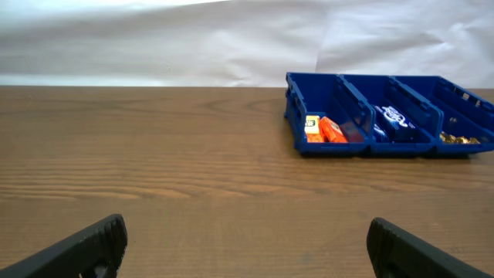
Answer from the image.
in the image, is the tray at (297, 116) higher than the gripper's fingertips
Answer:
Yes.
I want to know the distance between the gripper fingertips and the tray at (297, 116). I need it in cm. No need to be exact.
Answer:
About 32 cm straight-line.
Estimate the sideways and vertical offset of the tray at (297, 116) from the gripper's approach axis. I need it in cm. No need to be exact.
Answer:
Shift 7 cm right and 7 cm down.
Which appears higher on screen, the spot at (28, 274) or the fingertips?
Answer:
In the photo, the fingertips appear higher than the spot at (28, 274).
